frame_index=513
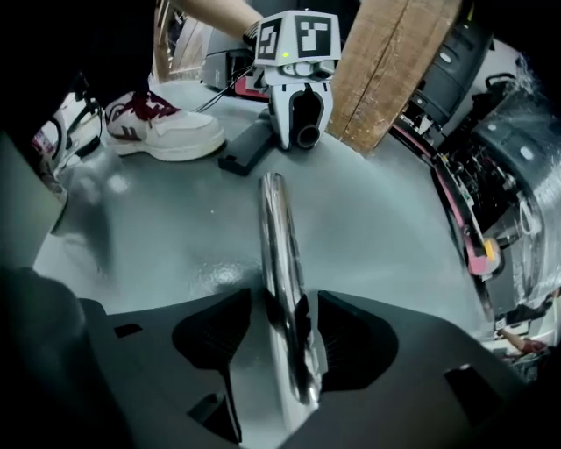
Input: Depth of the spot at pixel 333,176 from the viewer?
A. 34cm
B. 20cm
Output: B
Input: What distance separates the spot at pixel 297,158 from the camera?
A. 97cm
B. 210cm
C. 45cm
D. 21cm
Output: D
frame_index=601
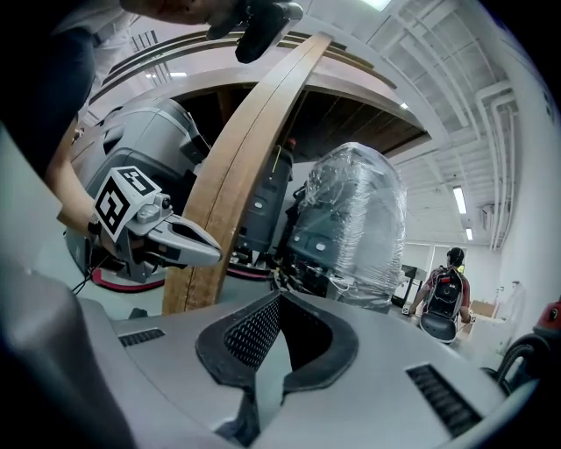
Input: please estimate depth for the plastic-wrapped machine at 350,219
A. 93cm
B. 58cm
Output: B
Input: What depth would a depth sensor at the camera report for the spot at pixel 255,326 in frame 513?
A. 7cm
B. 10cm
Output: B
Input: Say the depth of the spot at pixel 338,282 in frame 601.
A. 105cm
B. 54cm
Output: B
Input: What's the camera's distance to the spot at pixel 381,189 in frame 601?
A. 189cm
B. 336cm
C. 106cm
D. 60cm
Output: D
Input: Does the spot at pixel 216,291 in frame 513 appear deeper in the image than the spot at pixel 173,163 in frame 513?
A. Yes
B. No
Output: B
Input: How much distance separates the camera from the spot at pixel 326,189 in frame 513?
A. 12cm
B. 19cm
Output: B
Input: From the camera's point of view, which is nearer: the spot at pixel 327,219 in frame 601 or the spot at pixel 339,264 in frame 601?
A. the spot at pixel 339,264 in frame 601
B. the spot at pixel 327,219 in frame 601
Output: A
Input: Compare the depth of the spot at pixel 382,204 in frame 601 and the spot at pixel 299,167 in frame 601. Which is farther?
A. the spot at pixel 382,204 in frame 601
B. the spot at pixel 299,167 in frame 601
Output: B
